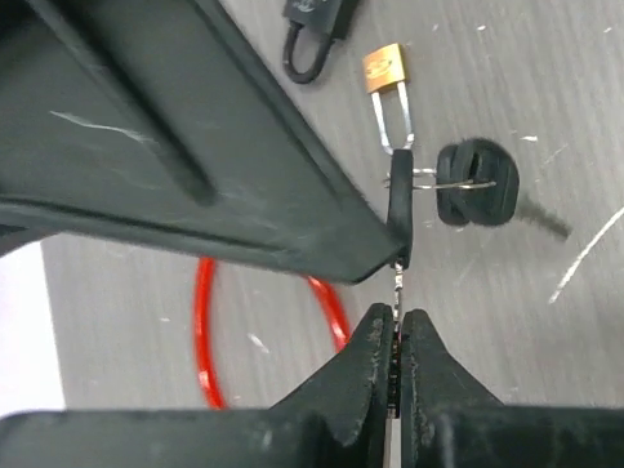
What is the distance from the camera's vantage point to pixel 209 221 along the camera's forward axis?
0.360 feet

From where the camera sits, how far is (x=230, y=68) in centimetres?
10.7

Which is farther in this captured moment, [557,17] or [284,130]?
[557,17]

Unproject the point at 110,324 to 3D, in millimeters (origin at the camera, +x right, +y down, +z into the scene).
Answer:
(-204, 94, 607)

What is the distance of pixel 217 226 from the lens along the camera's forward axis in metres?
0.110

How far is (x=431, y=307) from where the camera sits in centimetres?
36.2

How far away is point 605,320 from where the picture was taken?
28.9 centimetres

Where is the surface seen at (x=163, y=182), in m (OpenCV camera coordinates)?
(-0.027, -0.009, 0.110)

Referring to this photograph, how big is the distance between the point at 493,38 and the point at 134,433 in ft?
1.150

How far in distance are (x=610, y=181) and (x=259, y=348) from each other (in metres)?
0.300

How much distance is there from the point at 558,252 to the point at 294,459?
12.11 inches

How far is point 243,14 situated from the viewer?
48.2 cm

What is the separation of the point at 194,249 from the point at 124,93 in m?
0.030

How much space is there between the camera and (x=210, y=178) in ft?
0.358

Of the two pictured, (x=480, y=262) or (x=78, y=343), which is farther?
(x=78, y=343)

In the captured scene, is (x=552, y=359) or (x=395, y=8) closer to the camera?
(x=552, y=359)

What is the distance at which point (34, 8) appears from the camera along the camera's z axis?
0.102 meters
